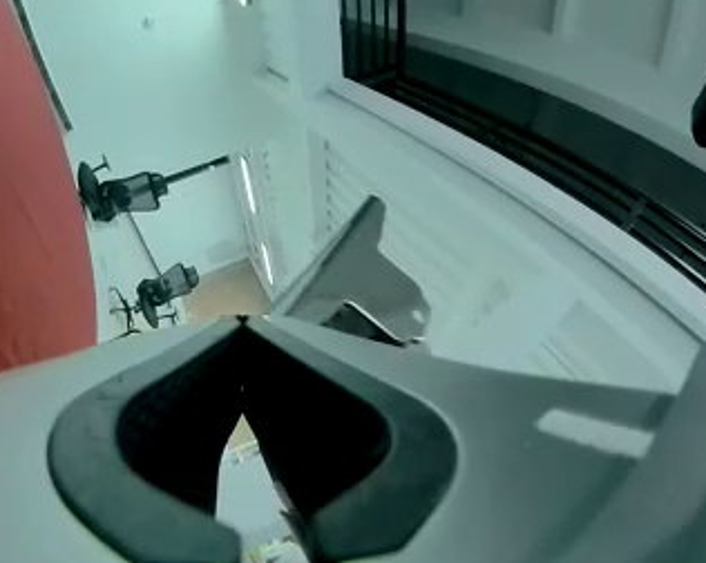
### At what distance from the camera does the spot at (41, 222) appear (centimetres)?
35 cm.

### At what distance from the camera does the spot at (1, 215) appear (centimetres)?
25 cm.

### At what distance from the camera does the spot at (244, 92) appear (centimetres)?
363 cm.

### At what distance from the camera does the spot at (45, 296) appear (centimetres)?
33 cm.

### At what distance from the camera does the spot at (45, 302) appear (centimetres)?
32 cm.

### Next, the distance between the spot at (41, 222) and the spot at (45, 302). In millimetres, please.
133 mm.

